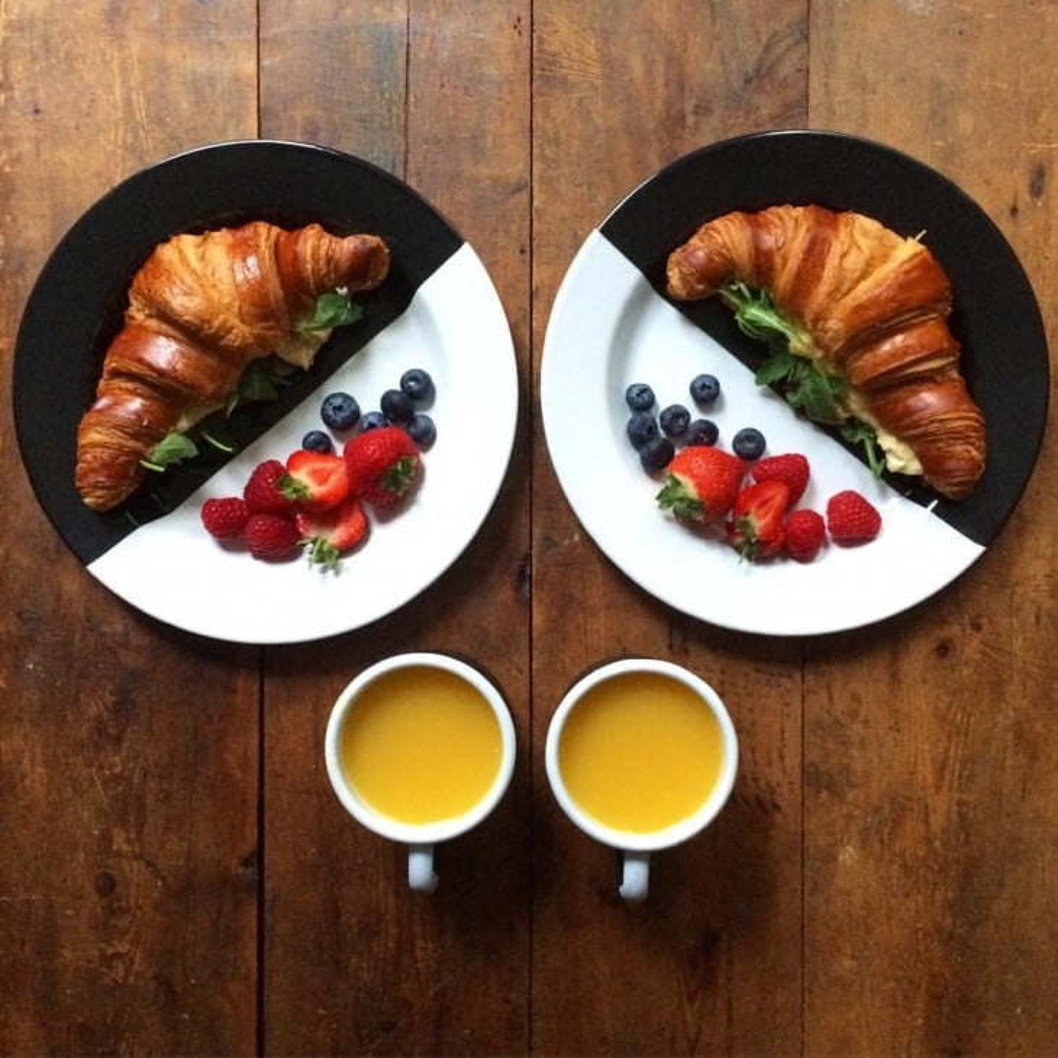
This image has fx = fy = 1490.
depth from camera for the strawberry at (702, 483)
28.7 inches
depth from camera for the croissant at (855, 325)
28.2 inches
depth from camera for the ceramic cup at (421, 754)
27.4 inches
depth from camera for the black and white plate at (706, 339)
29.7 inches
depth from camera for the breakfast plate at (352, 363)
29.6 inches
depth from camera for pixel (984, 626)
30.1 inches
